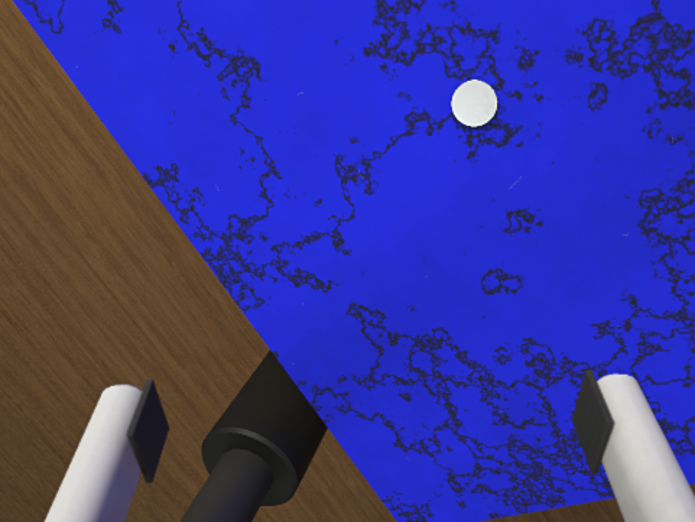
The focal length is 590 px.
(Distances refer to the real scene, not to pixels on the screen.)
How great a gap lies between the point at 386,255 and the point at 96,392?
1.472m

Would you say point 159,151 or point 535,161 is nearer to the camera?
point 535,161

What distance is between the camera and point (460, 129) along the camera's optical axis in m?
0.332

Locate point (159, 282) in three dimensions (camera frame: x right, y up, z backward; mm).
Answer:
(-425, -49, -1359)

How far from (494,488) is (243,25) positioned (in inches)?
14.53

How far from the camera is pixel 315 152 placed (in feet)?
1.207

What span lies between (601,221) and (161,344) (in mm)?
1292

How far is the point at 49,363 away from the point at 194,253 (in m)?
0.658

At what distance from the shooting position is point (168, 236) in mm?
1287

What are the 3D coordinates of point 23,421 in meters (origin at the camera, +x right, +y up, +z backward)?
(-0.969, -0.481, -1.806)

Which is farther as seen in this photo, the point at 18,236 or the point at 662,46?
the point at 18,236

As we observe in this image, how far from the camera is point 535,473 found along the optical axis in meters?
0.429

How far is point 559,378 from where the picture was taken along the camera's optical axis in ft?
1.264

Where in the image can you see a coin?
(474, 103)

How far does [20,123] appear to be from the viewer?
127.5 cm

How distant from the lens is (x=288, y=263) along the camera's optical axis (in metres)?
0.414

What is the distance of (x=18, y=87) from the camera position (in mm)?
1233
